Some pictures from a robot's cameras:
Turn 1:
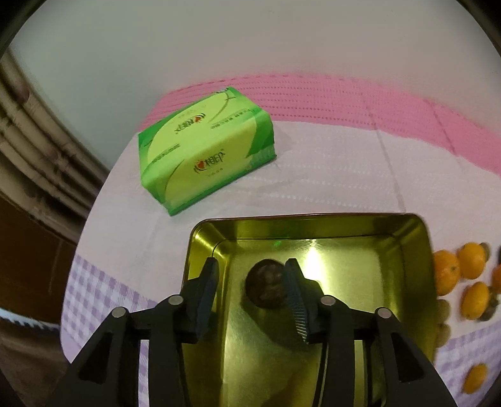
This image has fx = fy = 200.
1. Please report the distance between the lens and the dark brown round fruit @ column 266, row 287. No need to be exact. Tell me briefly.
Close to 128 mm.
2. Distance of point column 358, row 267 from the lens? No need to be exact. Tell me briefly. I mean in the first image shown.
139 mm or so.
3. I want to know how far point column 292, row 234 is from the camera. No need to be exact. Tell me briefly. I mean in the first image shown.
About 150 mm.
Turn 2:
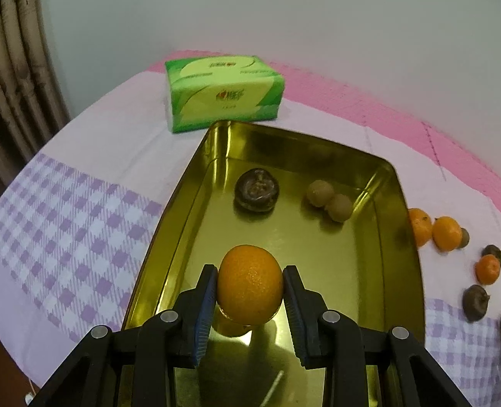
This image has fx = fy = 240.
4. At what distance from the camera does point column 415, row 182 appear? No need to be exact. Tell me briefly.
263 mm from the camera.
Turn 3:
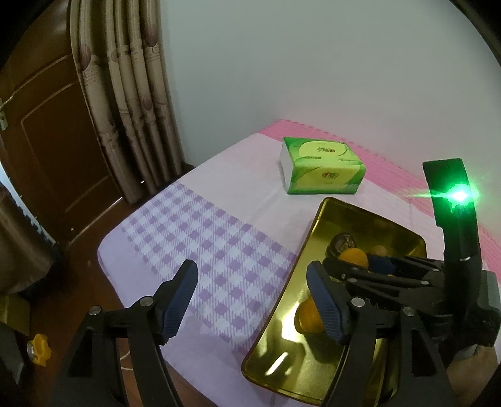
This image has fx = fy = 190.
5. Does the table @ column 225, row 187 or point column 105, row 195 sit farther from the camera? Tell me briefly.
Point column 105, row 195 is further.
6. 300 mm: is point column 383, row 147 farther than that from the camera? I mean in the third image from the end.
no
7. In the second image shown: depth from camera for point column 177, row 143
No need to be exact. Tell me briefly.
Close to 245 mm.
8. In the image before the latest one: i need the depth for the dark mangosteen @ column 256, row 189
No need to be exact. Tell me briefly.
I'd estimate 193 mm.
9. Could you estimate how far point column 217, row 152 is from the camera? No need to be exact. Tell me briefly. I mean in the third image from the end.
169 mm.
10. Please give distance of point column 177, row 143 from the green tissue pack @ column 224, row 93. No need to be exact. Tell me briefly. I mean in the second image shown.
roughly 75 mm
